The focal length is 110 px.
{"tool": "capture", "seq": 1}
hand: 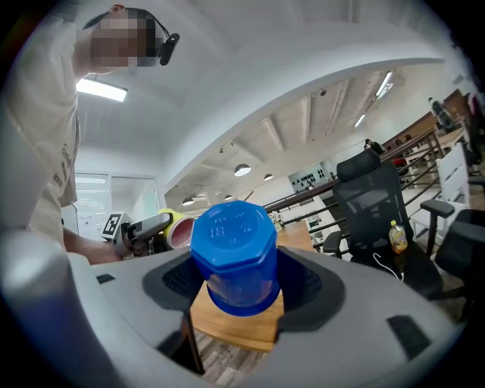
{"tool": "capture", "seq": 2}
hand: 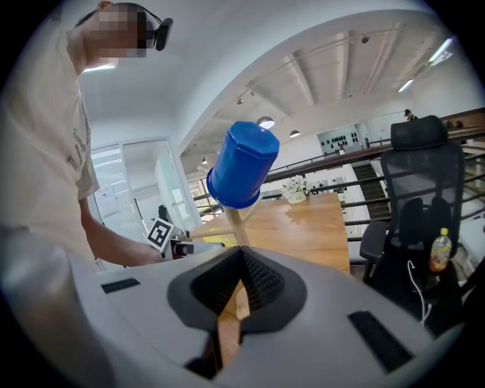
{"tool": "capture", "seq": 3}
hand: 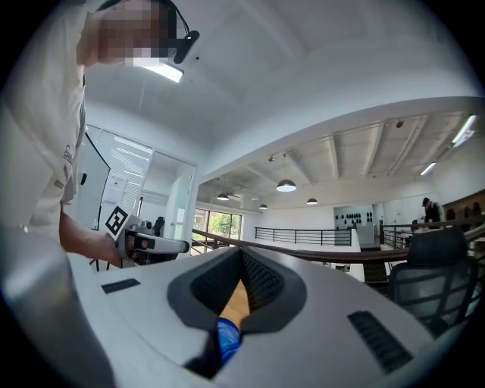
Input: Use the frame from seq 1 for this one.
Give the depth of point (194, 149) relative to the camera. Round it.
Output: 1.9m
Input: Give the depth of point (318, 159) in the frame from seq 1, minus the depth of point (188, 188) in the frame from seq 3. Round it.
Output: 3.5m
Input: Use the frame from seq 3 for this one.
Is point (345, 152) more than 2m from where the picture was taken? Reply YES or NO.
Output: YES
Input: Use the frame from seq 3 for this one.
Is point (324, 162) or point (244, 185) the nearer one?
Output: Point (324, 162)
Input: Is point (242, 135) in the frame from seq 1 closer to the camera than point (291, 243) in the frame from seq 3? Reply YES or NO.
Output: YES
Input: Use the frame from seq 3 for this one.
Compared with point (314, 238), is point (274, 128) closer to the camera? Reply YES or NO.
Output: YES
